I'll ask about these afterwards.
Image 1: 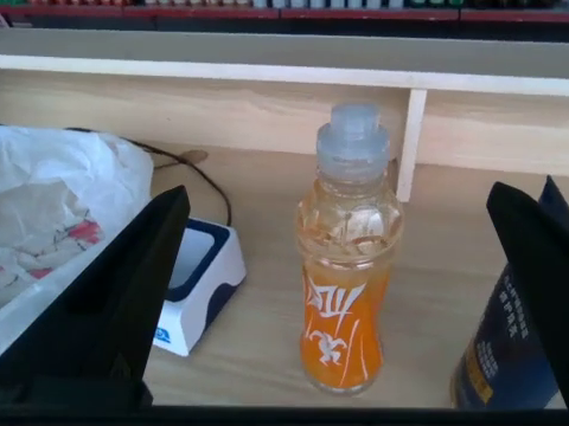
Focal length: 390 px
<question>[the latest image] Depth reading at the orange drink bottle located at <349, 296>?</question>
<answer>242 mm</answer>
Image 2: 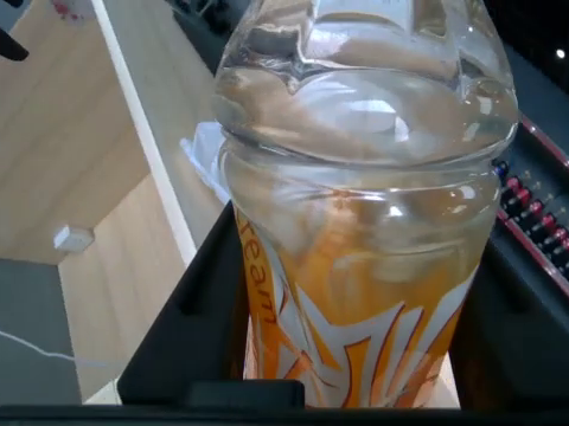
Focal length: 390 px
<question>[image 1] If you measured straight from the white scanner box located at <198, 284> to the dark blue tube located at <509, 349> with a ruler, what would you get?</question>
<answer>244 mm</answer>
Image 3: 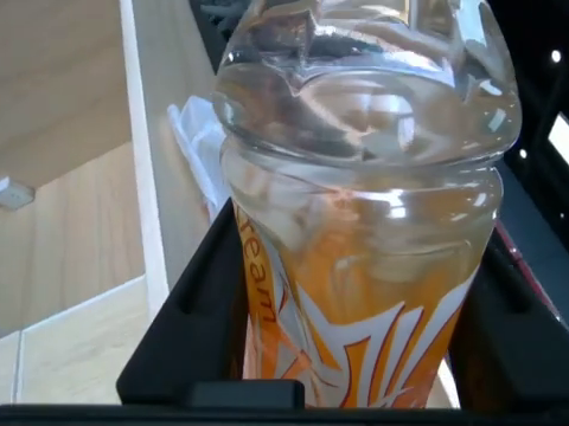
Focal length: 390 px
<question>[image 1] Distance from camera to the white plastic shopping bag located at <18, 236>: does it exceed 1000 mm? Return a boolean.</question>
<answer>false</answer>
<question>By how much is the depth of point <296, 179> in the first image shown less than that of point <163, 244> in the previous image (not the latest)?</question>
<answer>688 mm</answer>
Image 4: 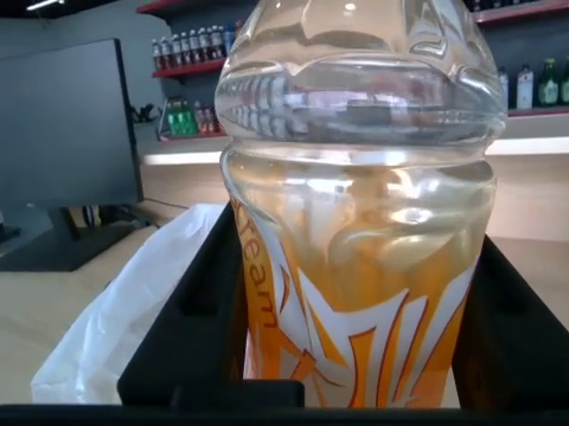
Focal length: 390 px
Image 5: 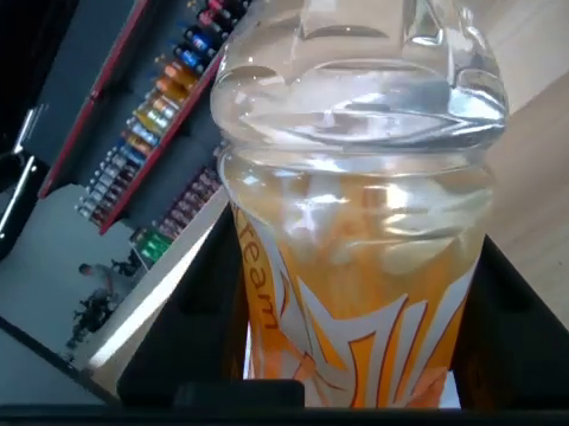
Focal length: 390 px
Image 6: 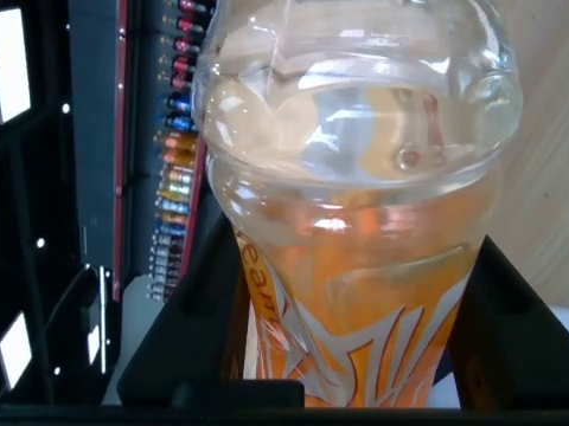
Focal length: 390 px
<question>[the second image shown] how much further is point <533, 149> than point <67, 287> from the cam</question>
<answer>482 mm</answer>
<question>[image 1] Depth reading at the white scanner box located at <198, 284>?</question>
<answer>343 mm</answer>
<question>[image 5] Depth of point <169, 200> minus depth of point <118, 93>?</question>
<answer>302 mm</answer>
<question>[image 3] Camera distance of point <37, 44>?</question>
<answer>952 mm</answer>
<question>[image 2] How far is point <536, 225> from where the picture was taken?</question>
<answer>1858 mm</answer>
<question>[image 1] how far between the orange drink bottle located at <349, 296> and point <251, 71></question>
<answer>320 mm</answer>
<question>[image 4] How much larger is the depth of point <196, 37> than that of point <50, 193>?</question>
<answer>1470 mm</answer>
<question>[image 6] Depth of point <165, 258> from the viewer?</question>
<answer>2285 mm</answer>
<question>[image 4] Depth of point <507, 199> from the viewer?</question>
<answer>545 mm</answer>
